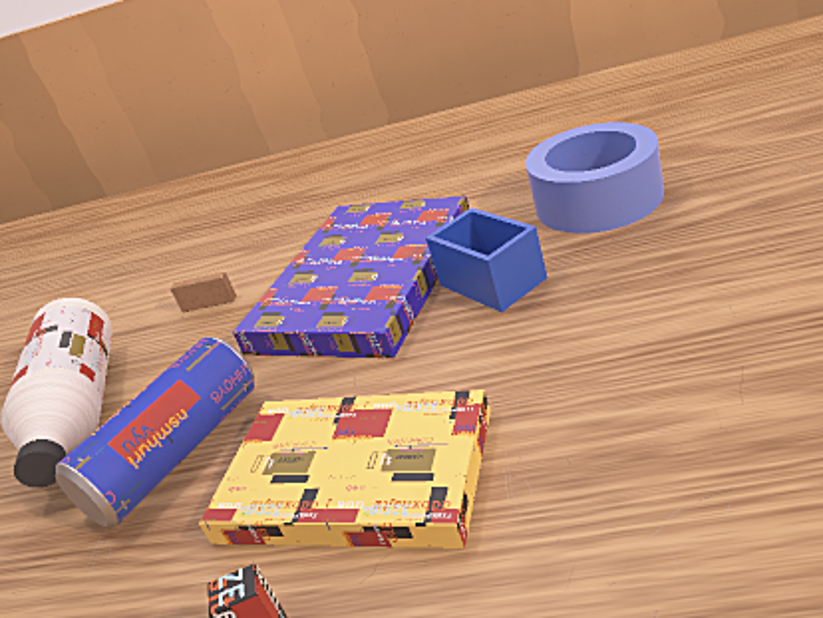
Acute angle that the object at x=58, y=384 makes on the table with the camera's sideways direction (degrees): 73
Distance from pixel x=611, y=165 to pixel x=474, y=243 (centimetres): 13
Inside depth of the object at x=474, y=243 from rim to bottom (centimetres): 4
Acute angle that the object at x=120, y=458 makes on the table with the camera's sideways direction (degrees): 56
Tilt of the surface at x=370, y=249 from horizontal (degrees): 0
